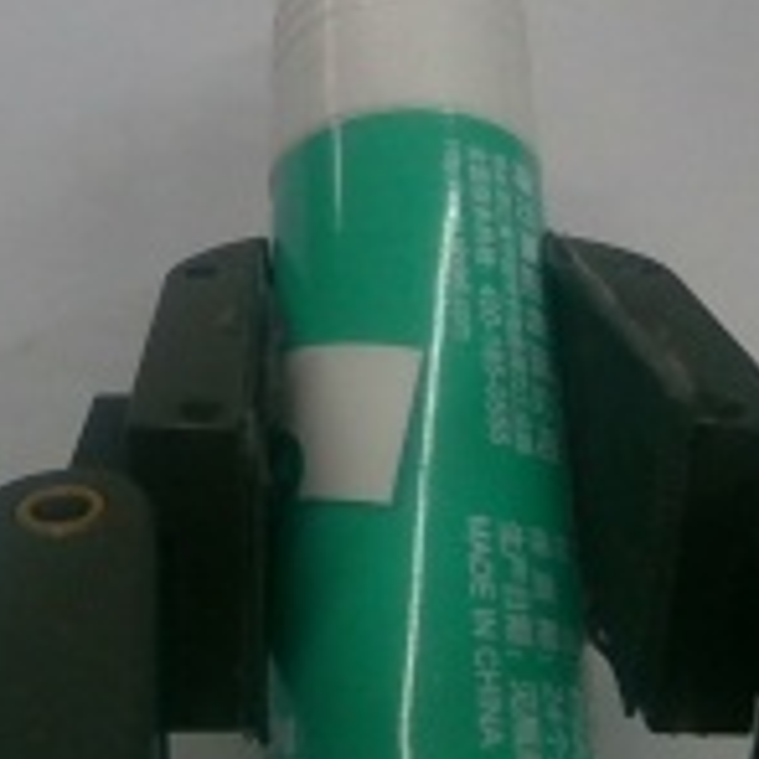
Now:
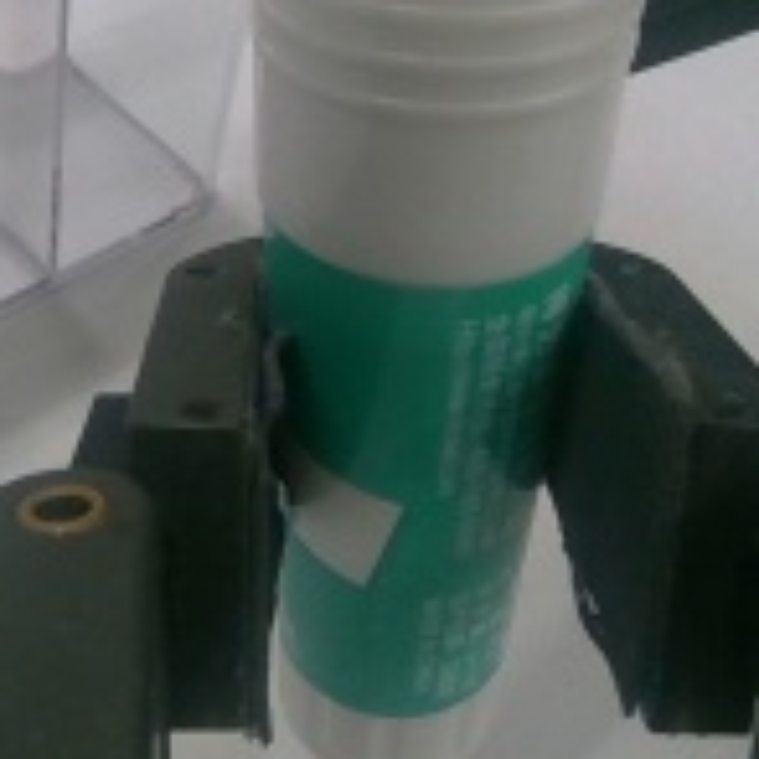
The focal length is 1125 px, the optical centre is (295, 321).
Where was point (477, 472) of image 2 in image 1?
moved
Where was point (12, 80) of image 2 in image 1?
out of view
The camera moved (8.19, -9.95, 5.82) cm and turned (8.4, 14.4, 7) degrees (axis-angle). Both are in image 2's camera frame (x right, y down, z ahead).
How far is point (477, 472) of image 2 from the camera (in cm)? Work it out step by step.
Same point in image 1: it moved, so can't triangulate
Depth ≈ 8.6 cm
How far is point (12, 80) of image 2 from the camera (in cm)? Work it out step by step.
Same point in image 1: out of view, so can't triangulate
Depth ≈ 15.9 cm
